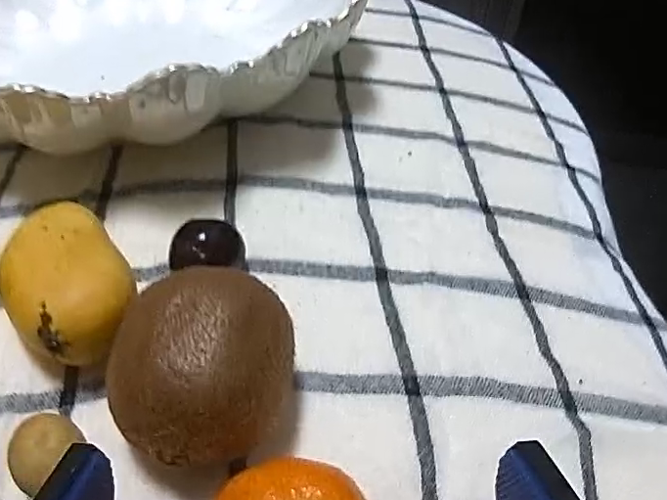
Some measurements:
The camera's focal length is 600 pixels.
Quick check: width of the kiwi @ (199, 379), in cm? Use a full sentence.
Side to side, the width of the kiwi @ (199, 379) is about 5.5 centimeters.

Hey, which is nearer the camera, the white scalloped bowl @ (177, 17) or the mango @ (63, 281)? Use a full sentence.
Of the mango @ (63, 281) and the white scalloped bowl @ (177, 17), the one nearer the lens is the mango.

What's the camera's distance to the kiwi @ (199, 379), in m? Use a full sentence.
The z-distance from the camera to the kiwi @ (199, 379) is 0.160 meters.

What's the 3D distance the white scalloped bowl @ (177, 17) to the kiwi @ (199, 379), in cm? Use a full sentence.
The 3D distance between the white scalloped bowl @ (177, 17) and the kiwi @ (199, 379) comes to 31.1 centimeters.

